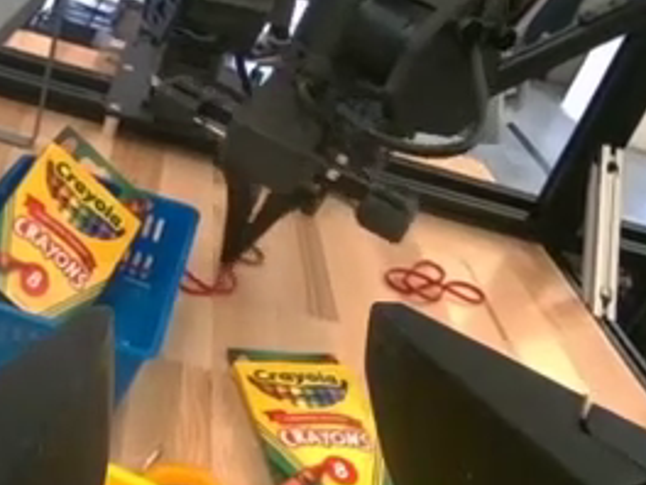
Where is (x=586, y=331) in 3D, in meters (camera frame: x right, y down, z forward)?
(0.198, 0.068, 0.663)

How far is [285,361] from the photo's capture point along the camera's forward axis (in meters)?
0.463

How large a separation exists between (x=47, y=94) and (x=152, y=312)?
1.061 ft

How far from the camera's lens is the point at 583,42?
27.31 inches

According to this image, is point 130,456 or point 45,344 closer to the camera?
point 45,344

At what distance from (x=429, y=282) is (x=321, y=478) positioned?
269 millimetres

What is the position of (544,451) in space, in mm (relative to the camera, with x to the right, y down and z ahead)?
(18, 17, 71)

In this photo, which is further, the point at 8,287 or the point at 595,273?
the point at 595,273

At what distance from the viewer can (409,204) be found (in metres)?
0.490

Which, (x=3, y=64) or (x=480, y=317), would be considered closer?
(x=480, y=317)

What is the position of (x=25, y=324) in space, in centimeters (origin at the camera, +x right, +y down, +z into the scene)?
(-13.5, 3.8, 34.4)

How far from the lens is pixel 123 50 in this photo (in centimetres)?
75.4

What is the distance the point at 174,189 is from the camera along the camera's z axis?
61.9cm

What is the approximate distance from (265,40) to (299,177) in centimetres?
26.1

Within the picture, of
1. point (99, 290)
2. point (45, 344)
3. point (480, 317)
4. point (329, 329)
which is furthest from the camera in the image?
point (480, 317)

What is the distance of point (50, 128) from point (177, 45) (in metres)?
0.128

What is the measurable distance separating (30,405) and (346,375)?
1.331 ft

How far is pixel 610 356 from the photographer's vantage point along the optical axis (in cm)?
64.5

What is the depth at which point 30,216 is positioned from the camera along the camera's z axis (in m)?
0.399

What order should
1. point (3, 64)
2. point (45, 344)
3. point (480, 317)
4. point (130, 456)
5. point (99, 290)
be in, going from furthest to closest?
point (3, 64) > point (480, 317) > point (99, 290) > point (130, 456) > point (45, 344)

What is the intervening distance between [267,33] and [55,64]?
20.5 cm

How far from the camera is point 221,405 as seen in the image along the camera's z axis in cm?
42.6

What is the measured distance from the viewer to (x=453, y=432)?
0.282 ft
